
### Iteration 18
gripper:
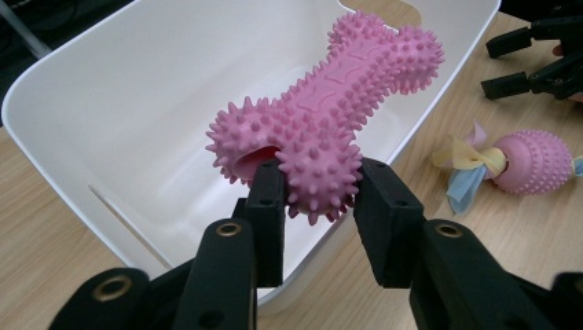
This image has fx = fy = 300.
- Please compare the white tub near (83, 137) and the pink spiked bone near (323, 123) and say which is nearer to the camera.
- The pink spiked bone.

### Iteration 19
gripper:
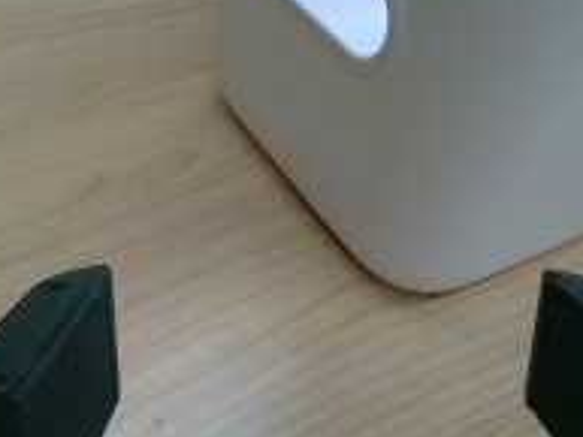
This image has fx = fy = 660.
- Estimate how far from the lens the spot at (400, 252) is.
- Approx. 235 millimetres.
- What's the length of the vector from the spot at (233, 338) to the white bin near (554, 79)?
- Approx. 131 millimetres.
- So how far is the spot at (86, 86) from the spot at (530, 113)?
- Approx. 214 millimetres.
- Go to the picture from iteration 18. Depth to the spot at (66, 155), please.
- Approx. 181 millimetres.
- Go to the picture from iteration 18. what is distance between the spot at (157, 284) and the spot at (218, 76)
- Approx. 242 millimetres.
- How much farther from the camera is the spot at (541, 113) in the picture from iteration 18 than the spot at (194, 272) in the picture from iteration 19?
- 72 millimetres.
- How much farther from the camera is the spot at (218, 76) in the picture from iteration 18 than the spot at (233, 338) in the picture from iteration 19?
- 45 millimetres.
